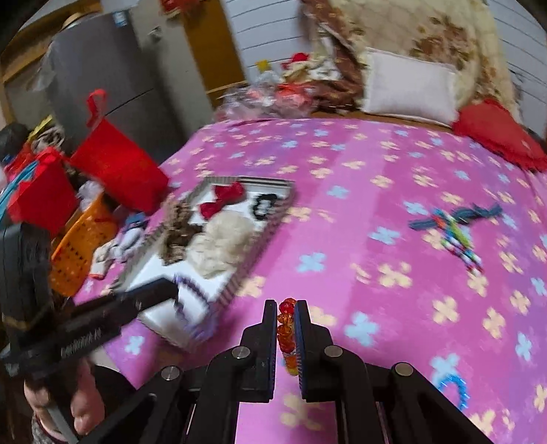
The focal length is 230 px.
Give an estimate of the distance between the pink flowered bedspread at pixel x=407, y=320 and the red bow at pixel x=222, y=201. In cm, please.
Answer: approximately 38.5 centimetres
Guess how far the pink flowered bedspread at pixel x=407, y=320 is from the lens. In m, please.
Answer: approximately 0.217 metres
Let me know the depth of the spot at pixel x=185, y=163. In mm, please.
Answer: approximately 719 millimetres
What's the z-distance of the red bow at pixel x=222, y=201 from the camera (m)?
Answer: approximately 0.454 metres
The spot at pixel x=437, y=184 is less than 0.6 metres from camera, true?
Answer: yep
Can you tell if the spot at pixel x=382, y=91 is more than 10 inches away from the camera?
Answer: yep
